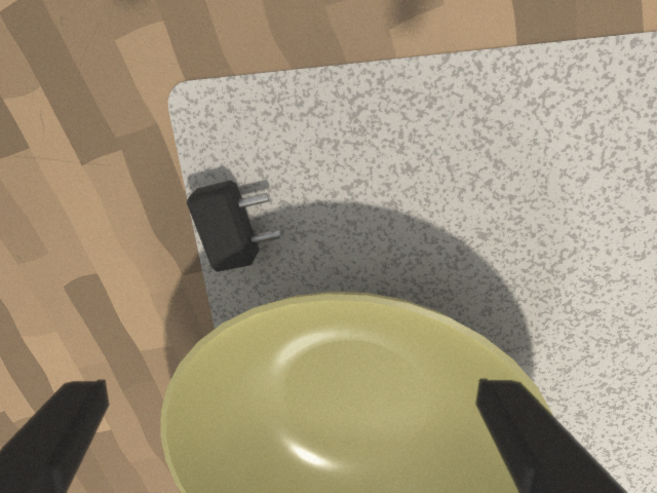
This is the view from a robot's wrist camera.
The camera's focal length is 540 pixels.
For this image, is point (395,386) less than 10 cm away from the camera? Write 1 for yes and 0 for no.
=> 0
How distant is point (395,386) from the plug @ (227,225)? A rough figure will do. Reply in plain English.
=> 13 cm
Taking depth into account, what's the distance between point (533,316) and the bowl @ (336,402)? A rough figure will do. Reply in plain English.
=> Close to 11 cm.
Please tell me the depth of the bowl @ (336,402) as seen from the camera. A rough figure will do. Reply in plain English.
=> The bowl @ (336,402) sits about 30 cm away.
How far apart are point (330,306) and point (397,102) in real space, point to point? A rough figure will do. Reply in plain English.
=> Around 10 cm, point to point.
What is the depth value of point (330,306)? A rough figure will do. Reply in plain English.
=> Roughly 26 cm from the viewpoint.
